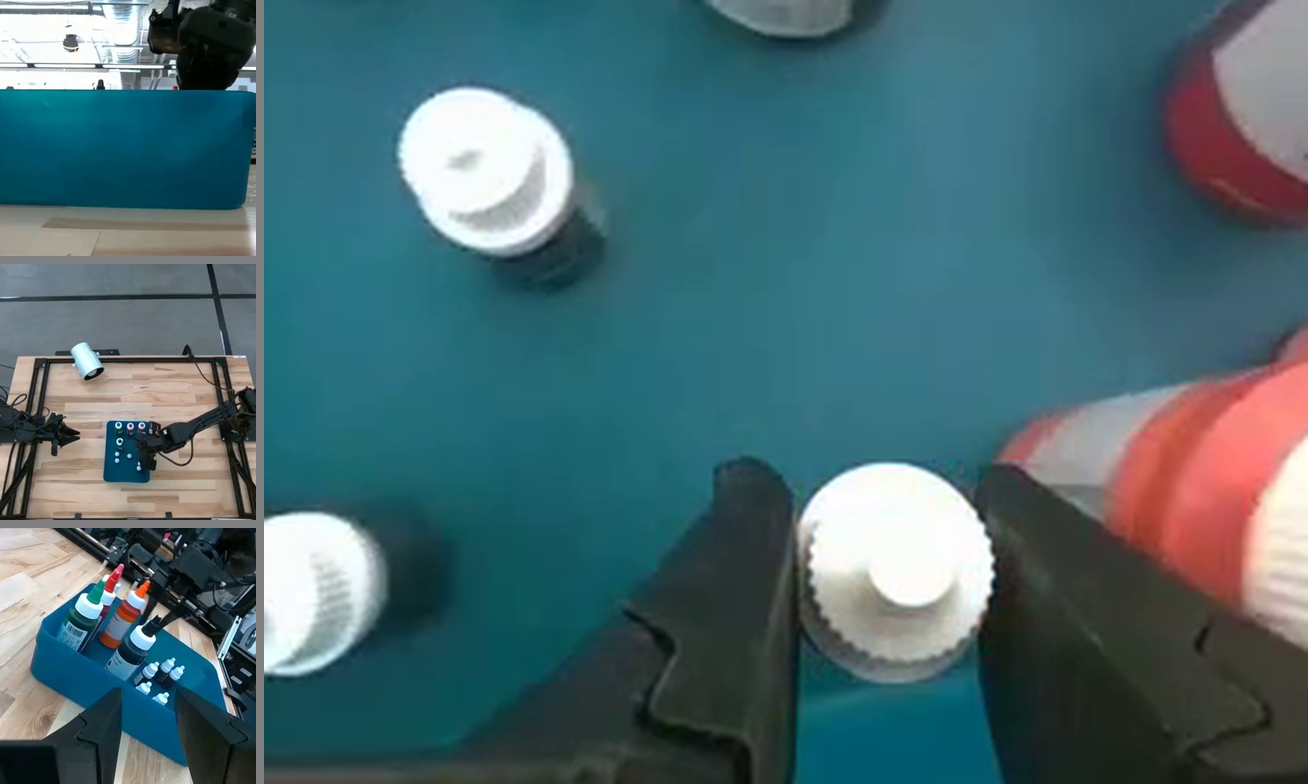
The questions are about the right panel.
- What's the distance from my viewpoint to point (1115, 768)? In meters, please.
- Approximately 0.071 meters
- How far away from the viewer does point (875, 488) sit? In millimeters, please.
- Approximately 93 millimeters
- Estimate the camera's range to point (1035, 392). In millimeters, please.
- Approximately 163 millimeters
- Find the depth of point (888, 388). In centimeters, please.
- Approximately 16.3 centimeters
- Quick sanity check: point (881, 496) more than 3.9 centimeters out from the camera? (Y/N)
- Y
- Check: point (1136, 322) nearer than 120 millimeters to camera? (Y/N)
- N
